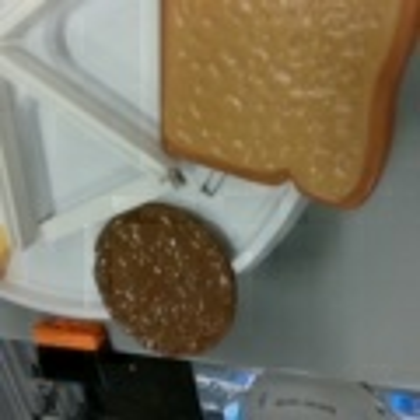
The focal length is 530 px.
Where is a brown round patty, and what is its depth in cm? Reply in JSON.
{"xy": [162, 274], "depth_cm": 23.5}
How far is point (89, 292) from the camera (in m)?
0.267
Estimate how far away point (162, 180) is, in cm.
20.1
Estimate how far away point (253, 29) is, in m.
0.163
